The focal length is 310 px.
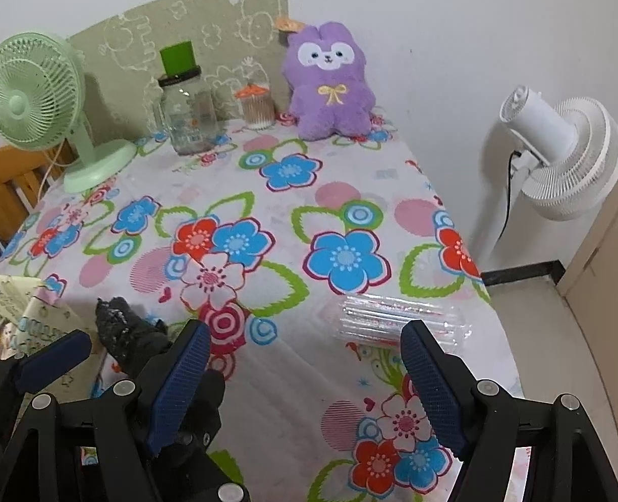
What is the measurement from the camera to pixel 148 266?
0.31 metres

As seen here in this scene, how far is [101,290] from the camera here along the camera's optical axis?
286mm

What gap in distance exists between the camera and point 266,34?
0.46 meters

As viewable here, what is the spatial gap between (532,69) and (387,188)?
55.8cm

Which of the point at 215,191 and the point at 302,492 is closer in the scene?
the point at 302,492

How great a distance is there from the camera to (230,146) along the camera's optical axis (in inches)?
18.91

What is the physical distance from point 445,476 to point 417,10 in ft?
2.20

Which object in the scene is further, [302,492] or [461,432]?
[302,492]

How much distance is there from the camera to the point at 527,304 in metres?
1.01

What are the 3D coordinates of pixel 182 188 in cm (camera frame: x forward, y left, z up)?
(40.7, 17.8, 8.7)

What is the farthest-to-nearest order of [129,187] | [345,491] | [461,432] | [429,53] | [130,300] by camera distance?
[429,53]
[129,187]
[130,300]
[345,491]
[461,432]

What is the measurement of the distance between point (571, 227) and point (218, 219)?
4.017 feet

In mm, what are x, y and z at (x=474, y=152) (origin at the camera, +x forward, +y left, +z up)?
(654, -406, 239)

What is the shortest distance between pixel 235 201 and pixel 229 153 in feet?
0.45

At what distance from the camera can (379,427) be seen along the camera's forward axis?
0.603ft

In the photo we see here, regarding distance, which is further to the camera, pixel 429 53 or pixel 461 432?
pixel 429 53

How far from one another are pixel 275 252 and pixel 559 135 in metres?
0.56

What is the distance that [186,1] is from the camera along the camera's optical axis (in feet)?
1.29

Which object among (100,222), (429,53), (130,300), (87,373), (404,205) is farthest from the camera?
(429,53)

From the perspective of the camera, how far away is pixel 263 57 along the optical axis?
1.623 ft

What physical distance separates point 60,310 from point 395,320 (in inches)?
10.32

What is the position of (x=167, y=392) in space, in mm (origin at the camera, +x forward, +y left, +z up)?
(74, 40, -40)

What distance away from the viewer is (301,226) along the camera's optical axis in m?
0.33
